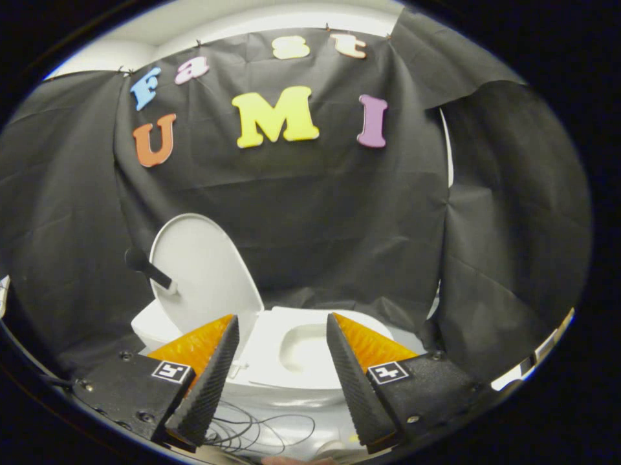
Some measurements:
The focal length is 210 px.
Input: Point to the white toilet.
Output: (x=281, y=374)
Input: How far into the scene is the spot at pixel (x=462, y=267), counting from the camera?
Output: 29.5 inches.
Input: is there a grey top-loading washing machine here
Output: No.
Input: How far is the spot at pixel (x=244, y=236) from where the picture was taken?
Output: 44.6 inches.
